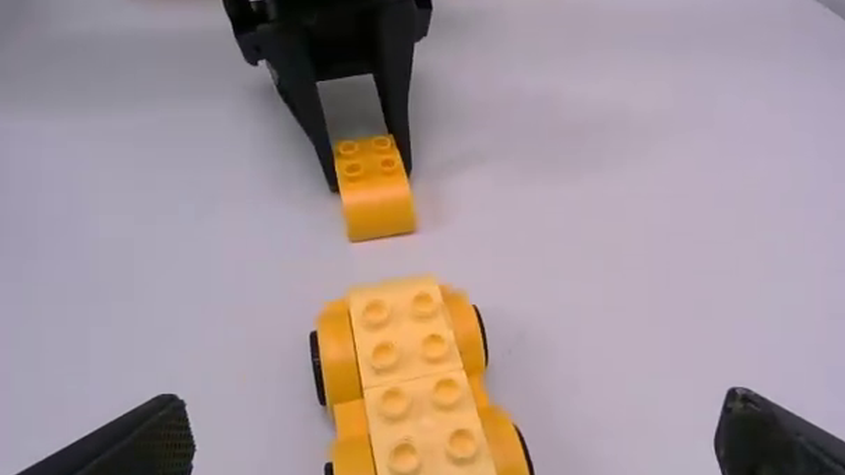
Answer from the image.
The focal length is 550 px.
If detections are sorted by top-left-origin y in ascending order, which comes first, the pale yellow block at x=436, y=472 or the black wheel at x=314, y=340?
The black wheel

Reading the image from its top edge downward, does the black wheel come after the pale yellow block at x=436, y=472?
No

